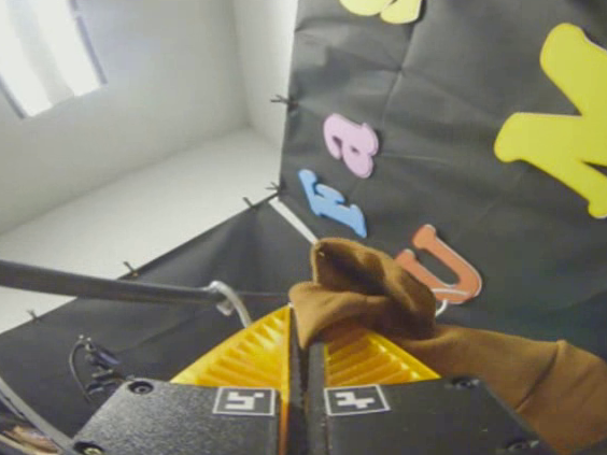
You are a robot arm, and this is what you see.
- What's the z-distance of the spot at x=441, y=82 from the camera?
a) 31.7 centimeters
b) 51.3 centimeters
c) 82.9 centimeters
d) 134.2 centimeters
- b)
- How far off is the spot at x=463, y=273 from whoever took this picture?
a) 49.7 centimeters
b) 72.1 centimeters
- b)
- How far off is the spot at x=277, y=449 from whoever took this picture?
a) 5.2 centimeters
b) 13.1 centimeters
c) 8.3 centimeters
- a)
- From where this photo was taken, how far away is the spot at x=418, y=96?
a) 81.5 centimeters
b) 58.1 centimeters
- b)
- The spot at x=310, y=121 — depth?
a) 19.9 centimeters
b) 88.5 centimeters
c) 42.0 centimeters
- b)
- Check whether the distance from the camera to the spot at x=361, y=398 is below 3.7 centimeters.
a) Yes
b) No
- b)
